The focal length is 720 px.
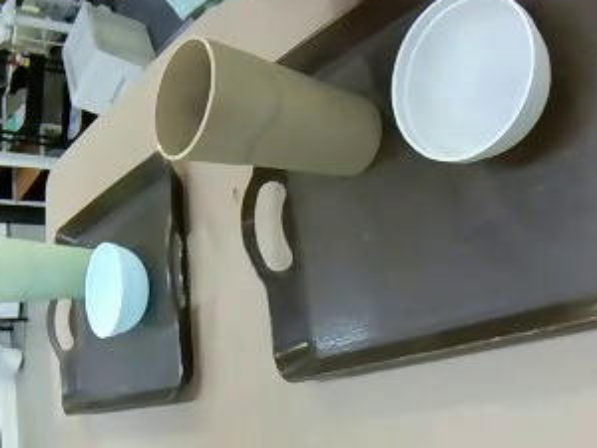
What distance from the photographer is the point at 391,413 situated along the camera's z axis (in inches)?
21.29

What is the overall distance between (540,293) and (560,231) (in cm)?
4.2

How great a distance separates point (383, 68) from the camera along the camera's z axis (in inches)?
22.78

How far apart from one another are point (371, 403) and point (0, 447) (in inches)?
158.37

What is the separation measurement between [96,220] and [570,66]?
2.439 ft

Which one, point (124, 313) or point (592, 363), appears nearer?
point (592, 363)

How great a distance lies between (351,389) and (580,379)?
0.697 ft

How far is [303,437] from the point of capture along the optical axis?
0.62m

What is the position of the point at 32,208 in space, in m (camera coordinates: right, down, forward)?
(-1.522, -0.123, 3.981)

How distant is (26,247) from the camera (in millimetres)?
897

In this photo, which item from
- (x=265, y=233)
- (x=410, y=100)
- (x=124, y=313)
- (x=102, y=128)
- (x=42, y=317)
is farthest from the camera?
(x=42, y=317)

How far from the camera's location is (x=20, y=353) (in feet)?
13.38

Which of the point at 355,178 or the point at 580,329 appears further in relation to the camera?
the point at 355,178

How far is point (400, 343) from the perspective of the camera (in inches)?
20.96

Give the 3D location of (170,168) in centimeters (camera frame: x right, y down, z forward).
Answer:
(-14.7, -6.6, 82.7)

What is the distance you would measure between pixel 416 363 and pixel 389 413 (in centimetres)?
5.5

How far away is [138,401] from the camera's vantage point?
834 mm

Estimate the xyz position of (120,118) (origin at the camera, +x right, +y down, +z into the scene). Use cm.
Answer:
(-24.8, -15.2, 99.0)

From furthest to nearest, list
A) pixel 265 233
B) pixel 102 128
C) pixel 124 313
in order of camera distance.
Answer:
pixel 102 128 > pixel 124 313 > pixel 265 233

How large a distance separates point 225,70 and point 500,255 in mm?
219

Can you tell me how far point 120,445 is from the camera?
920mm

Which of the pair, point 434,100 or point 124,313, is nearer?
point 434,100

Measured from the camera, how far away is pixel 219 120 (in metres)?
0.46
